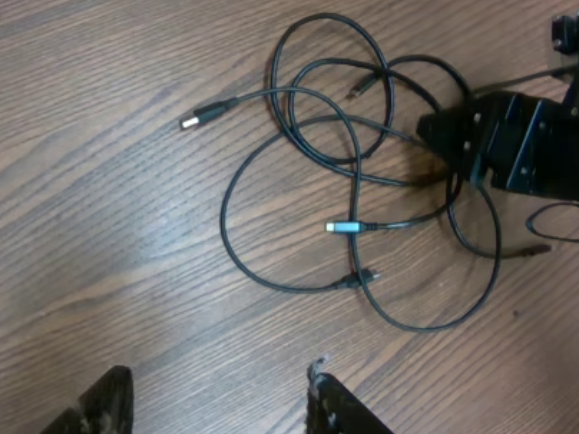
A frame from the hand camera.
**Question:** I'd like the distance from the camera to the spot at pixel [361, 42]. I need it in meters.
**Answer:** Roughly 0.443 meters from the viewpoint.

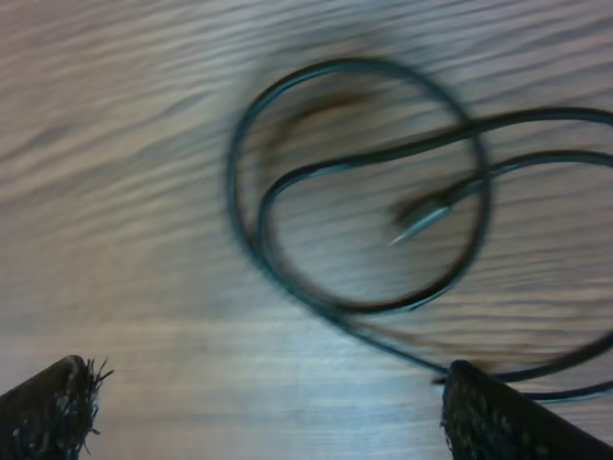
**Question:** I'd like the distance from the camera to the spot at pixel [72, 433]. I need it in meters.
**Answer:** Roughly 0.084 meters from the viewpoint.

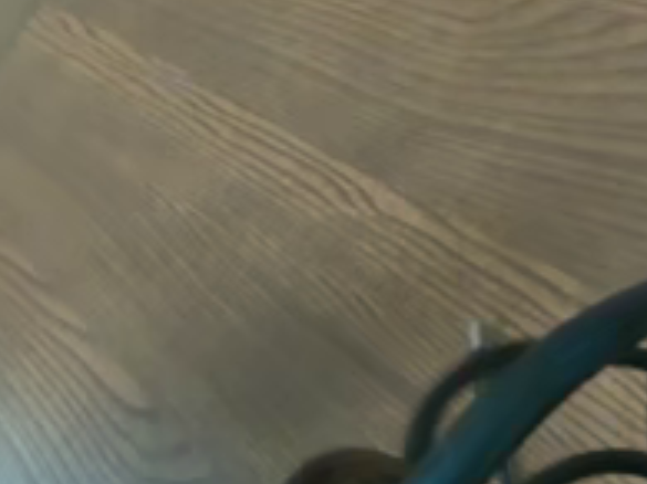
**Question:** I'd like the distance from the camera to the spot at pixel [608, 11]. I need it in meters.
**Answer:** Roughly 0.508 meters from the viewpoint.

